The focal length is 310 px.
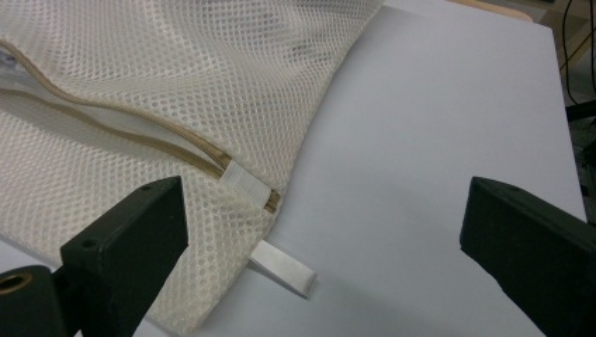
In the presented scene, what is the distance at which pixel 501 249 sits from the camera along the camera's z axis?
0.262ft

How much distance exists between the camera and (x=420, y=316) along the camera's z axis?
13.1 cm

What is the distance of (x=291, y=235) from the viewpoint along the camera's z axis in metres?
0.150

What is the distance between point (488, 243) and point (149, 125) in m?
0.149

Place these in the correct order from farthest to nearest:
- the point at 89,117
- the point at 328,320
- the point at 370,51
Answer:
1. the point at 370,51
2. the point at 89,117
3. the point at 328,320

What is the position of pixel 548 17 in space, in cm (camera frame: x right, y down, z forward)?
(97.0, -58.4, 116.5)

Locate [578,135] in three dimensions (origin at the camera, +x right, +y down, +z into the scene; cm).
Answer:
(103.9, -12.5, 111.7)

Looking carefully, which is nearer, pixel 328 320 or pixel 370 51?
pixel 328 320

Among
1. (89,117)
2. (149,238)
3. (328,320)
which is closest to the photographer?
(149,238)

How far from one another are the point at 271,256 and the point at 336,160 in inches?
2.84

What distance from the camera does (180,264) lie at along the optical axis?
0.129m

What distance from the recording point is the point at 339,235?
0.500 feet

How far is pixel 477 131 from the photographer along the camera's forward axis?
21.1 centimetres

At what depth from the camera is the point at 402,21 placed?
309 mm

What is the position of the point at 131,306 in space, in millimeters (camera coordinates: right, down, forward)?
(-36, 30, 66)

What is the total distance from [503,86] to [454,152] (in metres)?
0.105

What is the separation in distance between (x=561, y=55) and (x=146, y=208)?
5.143 ft

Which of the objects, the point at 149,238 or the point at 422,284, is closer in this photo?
the point at 149,238

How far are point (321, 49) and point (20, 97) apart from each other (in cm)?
19.6

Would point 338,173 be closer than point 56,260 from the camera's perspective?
No

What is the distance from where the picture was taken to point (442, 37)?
295mm

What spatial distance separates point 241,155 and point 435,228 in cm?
10.7

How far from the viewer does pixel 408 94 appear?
23.1 cm
